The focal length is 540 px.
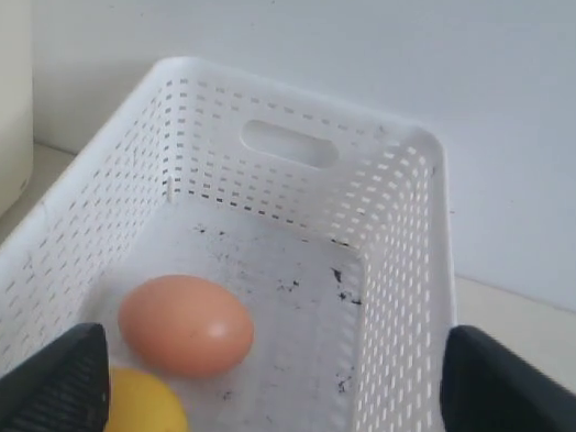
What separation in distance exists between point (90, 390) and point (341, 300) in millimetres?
197

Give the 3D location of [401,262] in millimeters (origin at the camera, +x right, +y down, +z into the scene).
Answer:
(53, 21, 253)

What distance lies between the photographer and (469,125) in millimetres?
270

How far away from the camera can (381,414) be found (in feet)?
0.690

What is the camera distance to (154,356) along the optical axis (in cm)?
21.7

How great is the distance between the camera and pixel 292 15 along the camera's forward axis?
9.91 inches

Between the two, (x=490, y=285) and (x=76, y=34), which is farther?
(x=490, y=285)

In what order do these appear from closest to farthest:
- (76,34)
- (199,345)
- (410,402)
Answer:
(410,402) < (199,345) < (76,34)

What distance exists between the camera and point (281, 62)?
26.7 centimetres

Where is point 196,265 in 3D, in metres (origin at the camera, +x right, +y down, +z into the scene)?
(-0.049, 0.026, 0.286)

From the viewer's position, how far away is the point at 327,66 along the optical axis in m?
0.264

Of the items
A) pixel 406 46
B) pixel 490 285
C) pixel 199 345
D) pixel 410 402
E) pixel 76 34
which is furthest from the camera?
pixel 490 285

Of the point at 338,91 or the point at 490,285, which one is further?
the point at 490,285

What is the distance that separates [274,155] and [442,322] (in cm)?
14.1

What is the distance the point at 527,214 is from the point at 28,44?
0.264 meters

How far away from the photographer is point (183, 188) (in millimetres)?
315

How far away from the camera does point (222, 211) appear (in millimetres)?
319

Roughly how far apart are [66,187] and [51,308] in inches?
1.93

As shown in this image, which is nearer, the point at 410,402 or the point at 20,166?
the point at 410,402

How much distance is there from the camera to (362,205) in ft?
0.989

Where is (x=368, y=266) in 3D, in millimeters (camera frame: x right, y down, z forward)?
(46, 29, 308)

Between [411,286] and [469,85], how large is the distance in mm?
101

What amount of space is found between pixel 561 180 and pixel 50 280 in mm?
244
